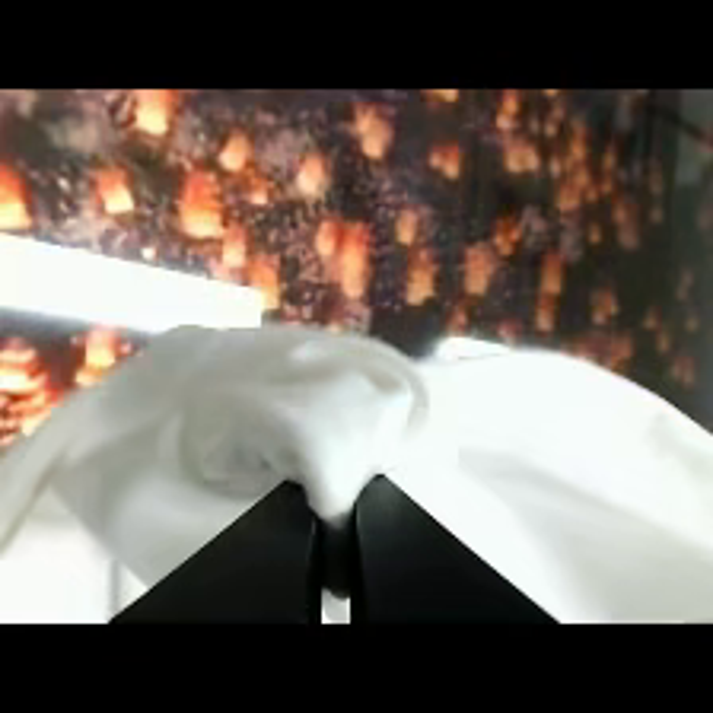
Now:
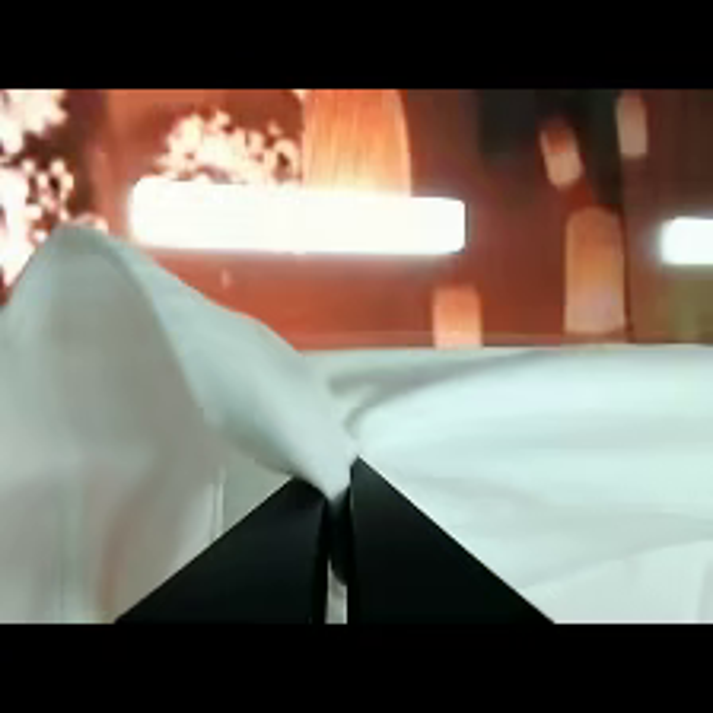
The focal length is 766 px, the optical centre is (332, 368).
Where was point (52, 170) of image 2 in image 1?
out of view
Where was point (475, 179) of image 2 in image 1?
[151, 176]
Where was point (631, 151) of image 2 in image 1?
[303, 187]
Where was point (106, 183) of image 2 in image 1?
out of view
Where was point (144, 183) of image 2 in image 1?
out of view
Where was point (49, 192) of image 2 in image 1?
out of view
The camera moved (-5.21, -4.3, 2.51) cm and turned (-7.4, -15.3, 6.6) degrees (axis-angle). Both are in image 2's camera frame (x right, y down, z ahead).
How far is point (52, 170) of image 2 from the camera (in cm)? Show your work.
Same point in image 1: out of view, so can't triangulate
Depth: about 22.0 cm
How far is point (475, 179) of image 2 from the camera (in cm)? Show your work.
Same point in image 1: (151, 176)
Lens distortion: small
Corrected for the turn = (151, 176) rotated by (7.4, 15.3, -6.6) degrees = (329, 85)
Parallax in x = 329 - 475 = -146 px
Pixels from centre = 329 - 332 = -3 px
Depth = (focal length * move right - pixels from centre * move ahead) / parallax = (766 * (-5.21) - (-3) * 2.51) / (-146) = (-3990.86 - (-7.53)) / (-146) = -3983.33 / (-146) = 27.3 cm
